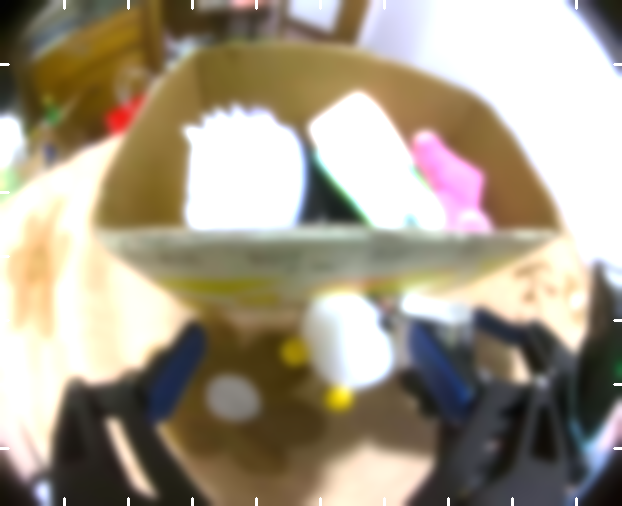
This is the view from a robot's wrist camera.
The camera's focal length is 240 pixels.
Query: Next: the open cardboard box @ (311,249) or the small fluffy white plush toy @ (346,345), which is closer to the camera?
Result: The open cardboard box
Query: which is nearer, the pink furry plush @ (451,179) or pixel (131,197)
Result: Pixel (131,197)
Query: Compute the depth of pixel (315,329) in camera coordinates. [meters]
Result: About 0.114m
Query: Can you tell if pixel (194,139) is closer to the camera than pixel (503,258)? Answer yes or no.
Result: Yes
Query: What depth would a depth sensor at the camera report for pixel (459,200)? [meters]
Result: About 0.145m
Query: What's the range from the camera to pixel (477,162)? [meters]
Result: About 0.168m
